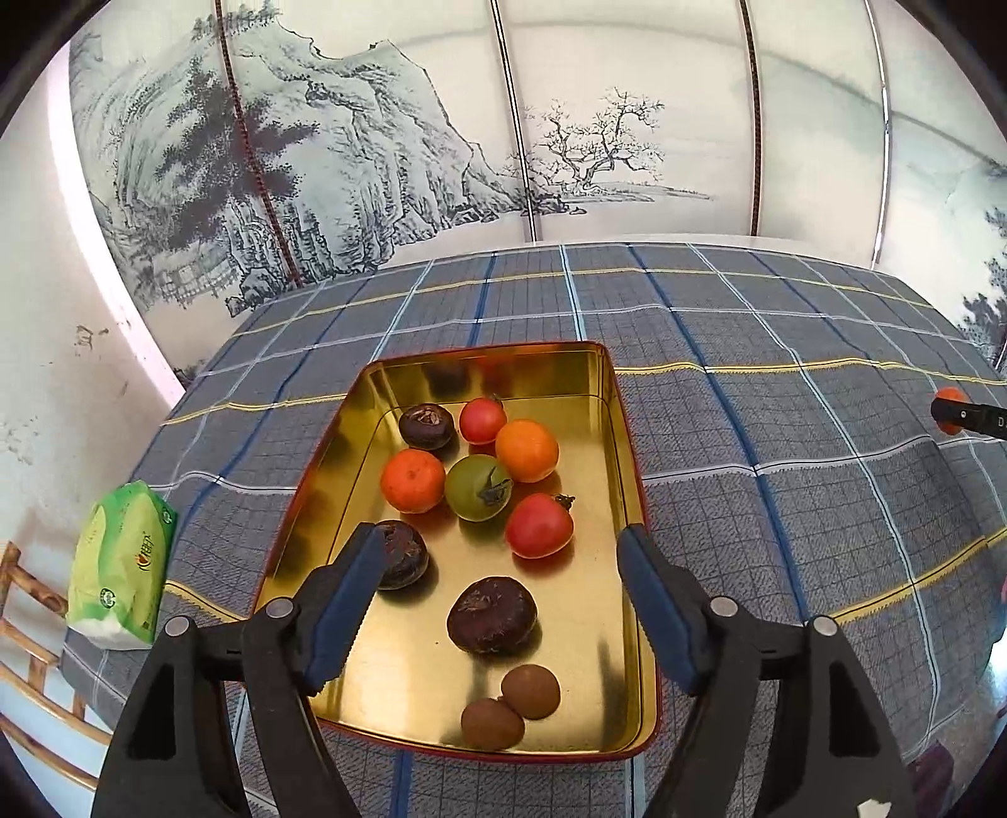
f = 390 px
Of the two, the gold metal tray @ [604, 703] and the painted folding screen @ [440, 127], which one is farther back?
I think the painted folding screen.

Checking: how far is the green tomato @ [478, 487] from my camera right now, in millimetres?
Its depth is about 202 millimetres.

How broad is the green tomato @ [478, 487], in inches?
Somewhere near 1.4 inches.

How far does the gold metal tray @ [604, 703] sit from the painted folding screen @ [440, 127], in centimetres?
~78.2 centimetres

